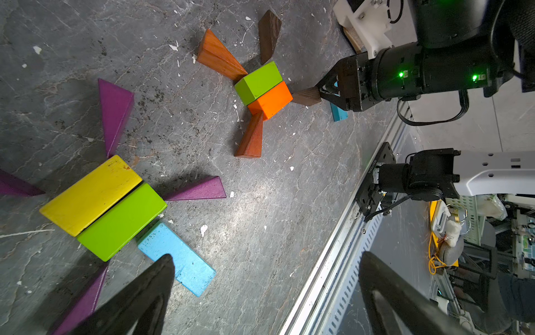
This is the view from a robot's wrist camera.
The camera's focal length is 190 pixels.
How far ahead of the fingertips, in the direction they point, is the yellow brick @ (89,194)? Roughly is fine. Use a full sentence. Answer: The approach depth from the fingertips to the yellow brick @ (89,194) is about 6 cm.
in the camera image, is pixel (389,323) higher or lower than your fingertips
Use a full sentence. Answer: In the camera image, pixel (389,323) appears lower than the fingertips.
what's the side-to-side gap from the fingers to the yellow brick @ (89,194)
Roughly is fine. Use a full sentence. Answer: Compared with the fingertips, the yellow brick @ (89,194) sits off to the side by 14 cm left.
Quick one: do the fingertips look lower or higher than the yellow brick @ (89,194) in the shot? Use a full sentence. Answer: In the shot, the fingertips appear lower than the yellow brick @ (89,194).
